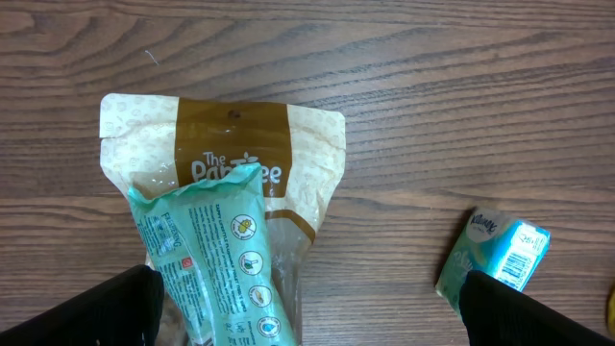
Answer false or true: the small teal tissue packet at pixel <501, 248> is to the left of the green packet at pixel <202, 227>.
False
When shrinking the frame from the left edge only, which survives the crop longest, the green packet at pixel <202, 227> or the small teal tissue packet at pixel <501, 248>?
The small teal tissue packet
